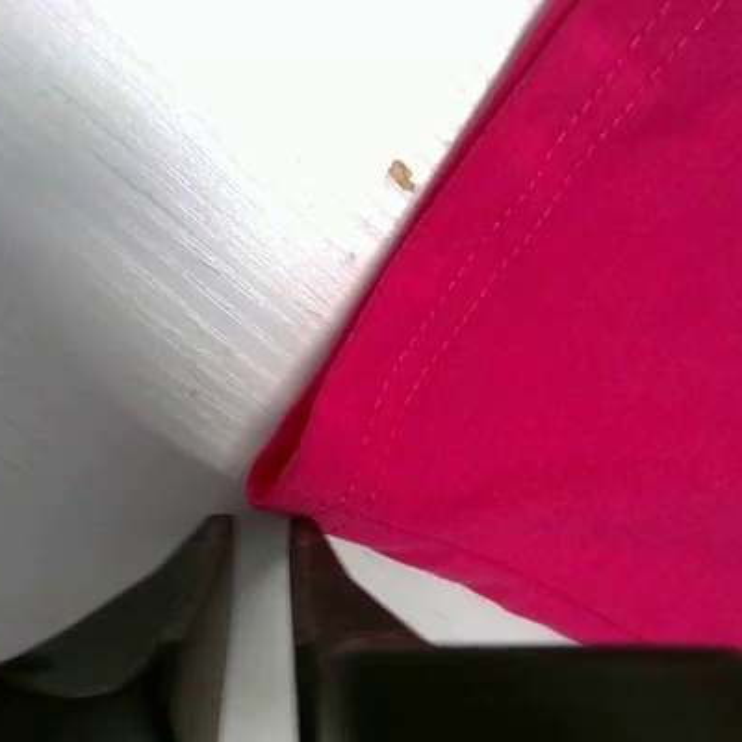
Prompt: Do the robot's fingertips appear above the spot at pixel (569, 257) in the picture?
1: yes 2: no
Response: 2

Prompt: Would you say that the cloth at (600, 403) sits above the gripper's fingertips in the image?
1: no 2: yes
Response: 2

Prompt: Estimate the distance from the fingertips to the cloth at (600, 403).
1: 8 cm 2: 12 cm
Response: 1

